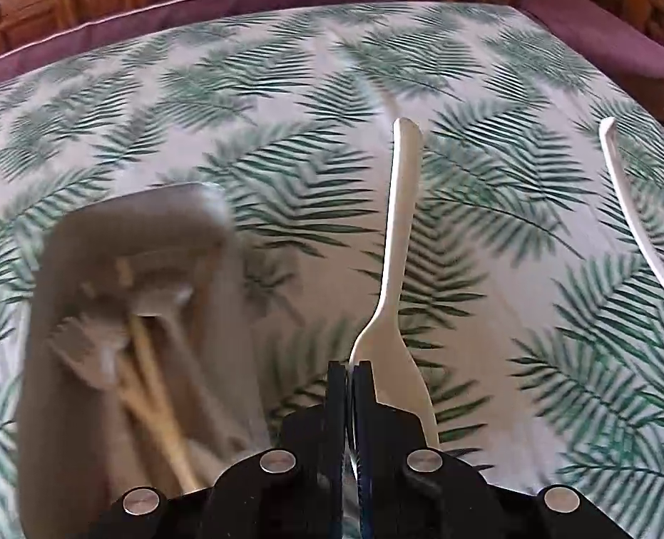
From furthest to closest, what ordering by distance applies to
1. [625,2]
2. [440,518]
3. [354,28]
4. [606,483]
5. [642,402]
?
[625,2] → [354,28] → [642,402] → [606,483] → [440,518]

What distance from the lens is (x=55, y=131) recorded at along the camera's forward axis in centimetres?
39.8

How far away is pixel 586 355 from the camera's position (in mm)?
237

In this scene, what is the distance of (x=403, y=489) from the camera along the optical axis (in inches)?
2.95

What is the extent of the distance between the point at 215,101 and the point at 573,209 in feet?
1.147

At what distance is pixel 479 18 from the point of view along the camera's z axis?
574 mm

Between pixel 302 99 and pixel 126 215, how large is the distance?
0.225m

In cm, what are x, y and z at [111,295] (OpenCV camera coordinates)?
(-14.5, 1.7, 26.4)

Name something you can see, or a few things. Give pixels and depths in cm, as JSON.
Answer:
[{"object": "table", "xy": [493, 80], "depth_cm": 44.1}, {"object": "grey tray", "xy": [65, 266], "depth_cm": 24.2}, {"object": "white spoon", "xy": [397, 237], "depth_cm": 15.4}]

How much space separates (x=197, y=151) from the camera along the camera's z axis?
359mm

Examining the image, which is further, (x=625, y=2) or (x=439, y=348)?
(x=625, y=2)

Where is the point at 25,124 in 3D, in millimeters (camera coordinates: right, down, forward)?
(-374, -174, 416)

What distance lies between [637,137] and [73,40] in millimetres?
1190

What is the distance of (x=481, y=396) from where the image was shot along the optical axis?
22.6 cm

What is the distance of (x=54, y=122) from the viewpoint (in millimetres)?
411

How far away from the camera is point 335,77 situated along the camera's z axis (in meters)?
0.434

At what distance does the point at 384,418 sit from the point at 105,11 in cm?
133.6

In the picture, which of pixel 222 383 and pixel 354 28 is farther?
pixel 354 28
